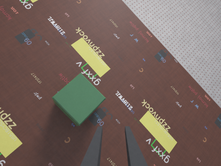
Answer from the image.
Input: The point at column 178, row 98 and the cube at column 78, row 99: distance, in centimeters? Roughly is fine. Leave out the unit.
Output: 18
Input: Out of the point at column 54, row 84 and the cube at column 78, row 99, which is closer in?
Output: cube at column 78, row 99
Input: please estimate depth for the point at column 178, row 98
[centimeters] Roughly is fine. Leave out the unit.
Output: 28
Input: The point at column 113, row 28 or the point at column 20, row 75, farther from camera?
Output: point at column 113, row 28
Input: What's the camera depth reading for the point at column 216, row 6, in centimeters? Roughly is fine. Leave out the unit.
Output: 184
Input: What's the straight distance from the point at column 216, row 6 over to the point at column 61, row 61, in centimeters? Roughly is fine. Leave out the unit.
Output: 222
